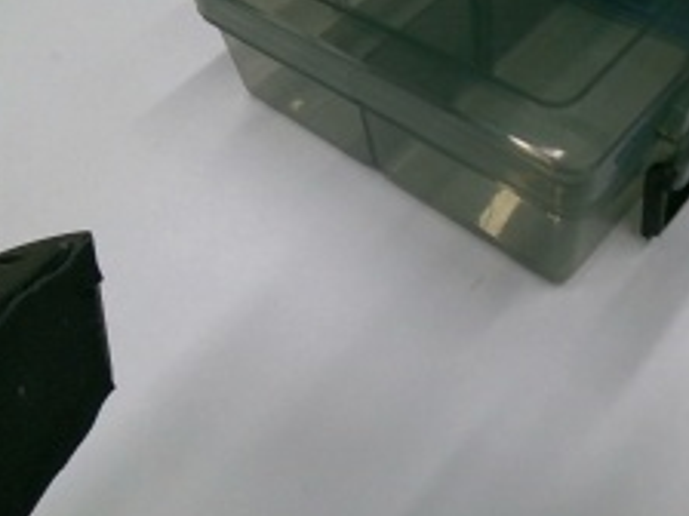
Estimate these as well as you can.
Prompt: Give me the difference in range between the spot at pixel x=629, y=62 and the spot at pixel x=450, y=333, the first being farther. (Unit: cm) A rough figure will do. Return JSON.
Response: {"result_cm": 4}

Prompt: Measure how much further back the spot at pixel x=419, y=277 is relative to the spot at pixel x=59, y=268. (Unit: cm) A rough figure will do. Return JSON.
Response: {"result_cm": 9}

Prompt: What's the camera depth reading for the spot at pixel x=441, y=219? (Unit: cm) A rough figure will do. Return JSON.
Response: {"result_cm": 18}

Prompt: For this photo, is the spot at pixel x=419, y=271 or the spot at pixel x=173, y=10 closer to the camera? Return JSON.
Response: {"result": "spot at pixel x=419, y=271"}

